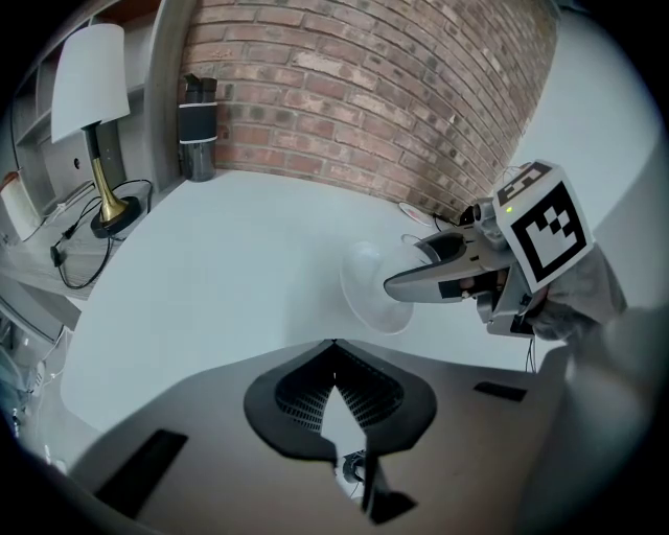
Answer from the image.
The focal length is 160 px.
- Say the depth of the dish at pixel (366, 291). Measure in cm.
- About 21.9 centimetres.
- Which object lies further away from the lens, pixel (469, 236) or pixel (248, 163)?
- Pixel (248, 163).
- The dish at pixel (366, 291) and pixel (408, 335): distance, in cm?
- About 8.6 centimetres.
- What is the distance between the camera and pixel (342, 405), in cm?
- About 11.6 centimetres.
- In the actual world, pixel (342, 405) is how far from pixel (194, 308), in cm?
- About 17.5 centimetres.
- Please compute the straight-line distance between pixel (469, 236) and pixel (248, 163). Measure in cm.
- About 54.9 centimetres.
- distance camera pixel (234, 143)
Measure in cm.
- About 33.5 centimetres.
